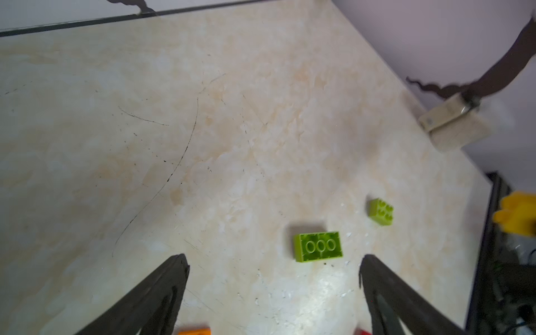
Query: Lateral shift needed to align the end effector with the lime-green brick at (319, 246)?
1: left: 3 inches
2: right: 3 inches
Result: 2: right: 3 inches
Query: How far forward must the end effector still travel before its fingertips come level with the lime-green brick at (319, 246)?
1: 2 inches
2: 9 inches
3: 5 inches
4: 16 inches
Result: 3: 5 inches
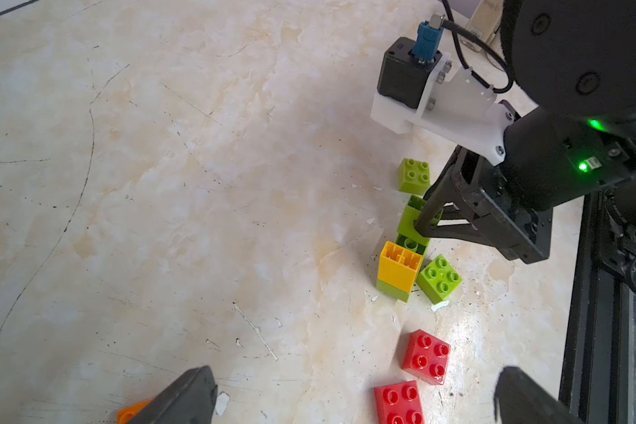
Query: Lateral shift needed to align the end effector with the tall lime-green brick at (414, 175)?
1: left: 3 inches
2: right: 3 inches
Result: 2: right: 3 inches
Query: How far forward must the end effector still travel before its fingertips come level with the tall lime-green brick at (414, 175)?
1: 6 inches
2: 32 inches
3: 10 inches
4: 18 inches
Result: 3: 10 inches
